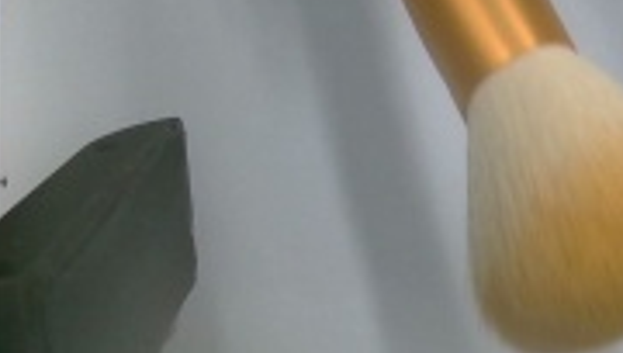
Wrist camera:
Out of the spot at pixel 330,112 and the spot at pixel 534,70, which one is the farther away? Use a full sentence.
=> When the spot at pixel 330,112 and the spot at pixel 534,70 are compared by camera distance, the farther is the spot at pixel 330,112.
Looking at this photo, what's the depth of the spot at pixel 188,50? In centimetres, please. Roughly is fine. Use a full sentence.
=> The photo places the spot at pixel 188,50 at a depth of 19 cm.
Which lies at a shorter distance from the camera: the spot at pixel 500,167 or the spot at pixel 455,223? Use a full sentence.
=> Between the spot at pixel 500,167 and the spot at pixel 455,223, the lens is nearest to the spot at pixel 500,167.
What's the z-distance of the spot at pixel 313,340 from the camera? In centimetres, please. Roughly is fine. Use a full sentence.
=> Looking through the camera, the spot at pixel 313,340 is about 17 cm away.
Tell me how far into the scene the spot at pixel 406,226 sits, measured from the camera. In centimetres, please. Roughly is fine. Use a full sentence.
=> The spot at pixel 406,226 is at a depth of 18 cm.
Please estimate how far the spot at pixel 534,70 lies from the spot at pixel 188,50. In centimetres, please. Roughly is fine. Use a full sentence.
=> The distance of the spot at pixel 534,70 from the spot at pixel 188,50 is about 12 cm.
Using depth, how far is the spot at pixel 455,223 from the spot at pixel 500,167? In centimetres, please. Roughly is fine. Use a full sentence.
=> The estimated distance from the spot at pixel 500,167 to the spot at pixel 455,223 is 9 cm.
